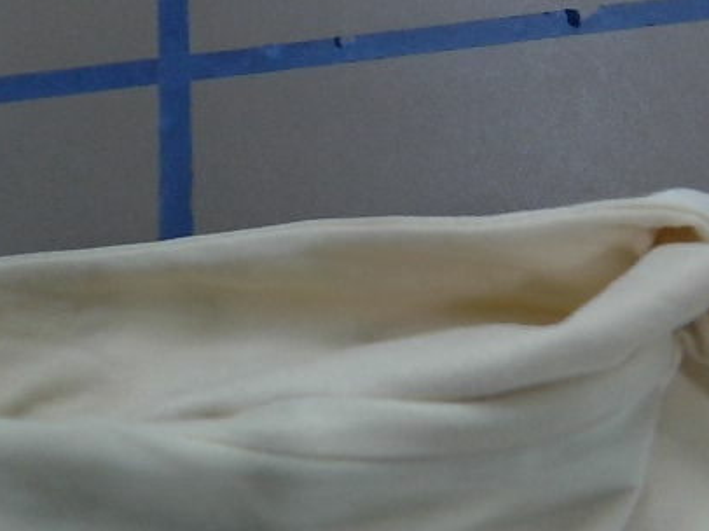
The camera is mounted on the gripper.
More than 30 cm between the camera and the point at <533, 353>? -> no
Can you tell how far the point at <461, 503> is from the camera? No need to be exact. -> 19 cm
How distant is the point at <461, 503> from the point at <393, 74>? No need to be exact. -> 13 cm
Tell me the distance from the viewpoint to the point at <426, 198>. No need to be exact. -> 24 cm
